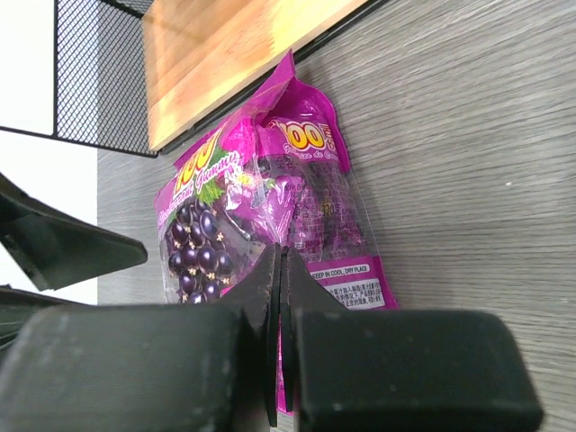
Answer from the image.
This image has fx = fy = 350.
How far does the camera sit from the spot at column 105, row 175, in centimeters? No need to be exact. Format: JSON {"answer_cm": 48}
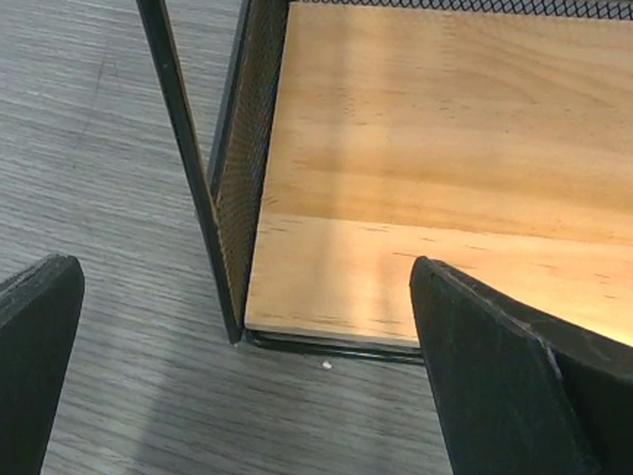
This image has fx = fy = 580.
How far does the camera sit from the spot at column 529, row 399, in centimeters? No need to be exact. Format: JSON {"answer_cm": 9}
